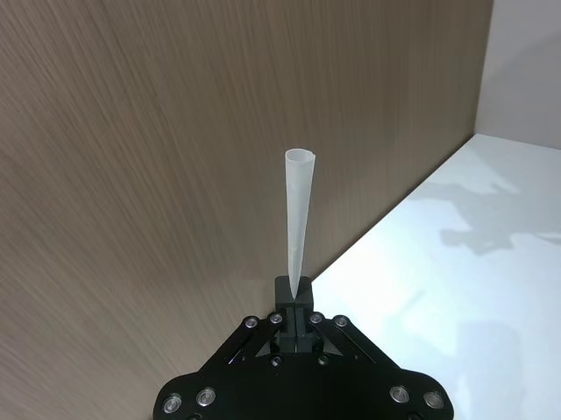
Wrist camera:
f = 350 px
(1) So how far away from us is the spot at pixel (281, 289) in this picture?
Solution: Roughly 6.6 in from the viewpoint.
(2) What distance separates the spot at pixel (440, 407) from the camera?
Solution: 4.7 in.
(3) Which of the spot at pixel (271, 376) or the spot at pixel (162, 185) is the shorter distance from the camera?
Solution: The spot at pixel (271, 376), it seems.
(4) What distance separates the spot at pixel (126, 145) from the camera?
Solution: I'd say 9.8 in.
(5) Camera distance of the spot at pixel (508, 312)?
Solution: Looks like 15.2 in.
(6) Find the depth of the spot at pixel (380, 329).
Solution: Its depth is about 15.7 in.
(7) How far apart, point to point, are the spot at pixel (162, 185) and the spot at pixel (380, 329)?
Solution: 11.4 in
